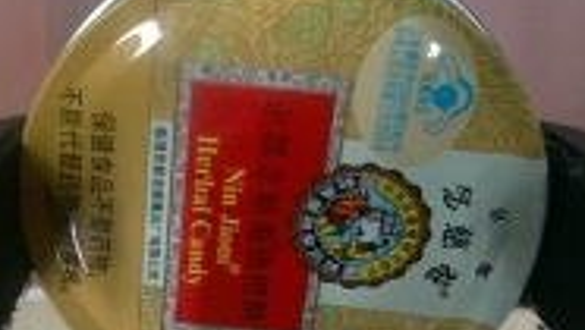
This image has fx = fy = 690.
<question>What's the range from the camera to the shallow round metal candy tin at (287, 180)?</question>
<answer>Around 86 mm</answer>
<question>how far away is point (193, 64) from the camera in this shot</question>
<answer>Around 81 mm</answer>
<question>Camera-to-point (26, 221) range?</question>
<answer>Around 89 mm</answer>
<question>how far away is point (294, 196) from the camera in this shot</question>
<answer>Around 87 mm</answer>
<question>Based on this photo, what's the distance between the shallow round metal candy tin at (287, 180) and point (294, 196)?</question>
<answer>Around 2 mm</answer>
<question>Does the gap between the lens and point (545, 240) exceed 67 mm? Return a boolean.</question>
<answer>True</answer>
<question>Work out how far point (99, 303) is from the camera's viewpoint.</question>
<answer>Around 91 mm</answer>
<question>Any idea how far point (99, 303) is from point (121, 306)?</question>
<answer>Around 3 mm</answer>
